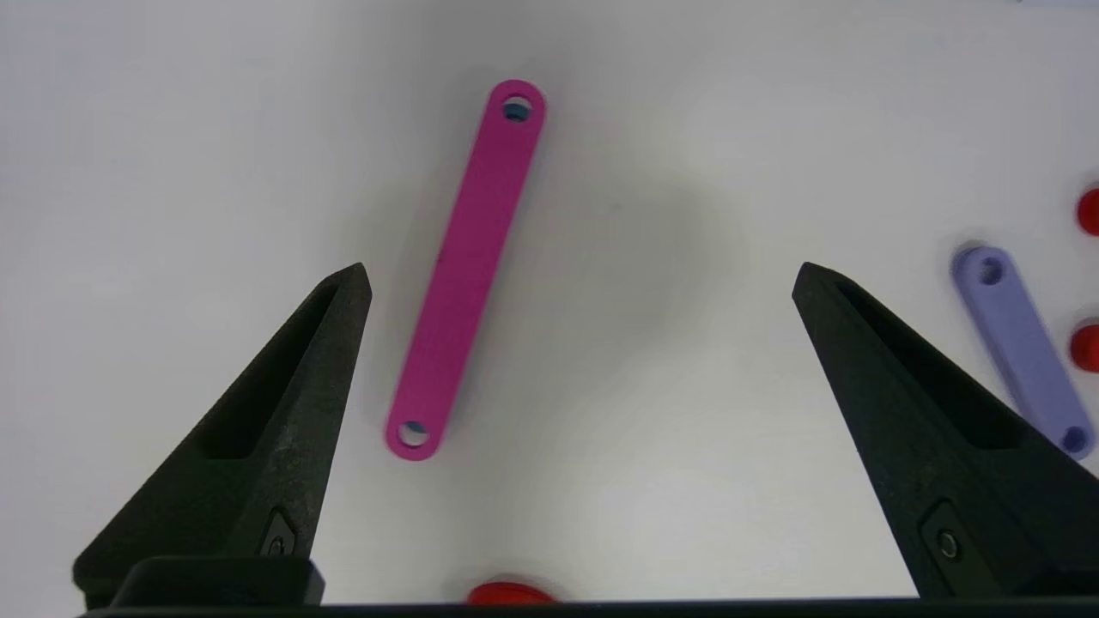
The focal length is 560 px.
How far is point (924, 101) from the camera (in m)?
0.197
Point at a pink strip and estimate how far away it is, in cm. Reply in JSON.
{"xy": [490, 191], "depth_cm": 17.7}
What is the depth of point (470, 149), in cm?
19.5
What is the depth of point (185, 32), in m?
0.191
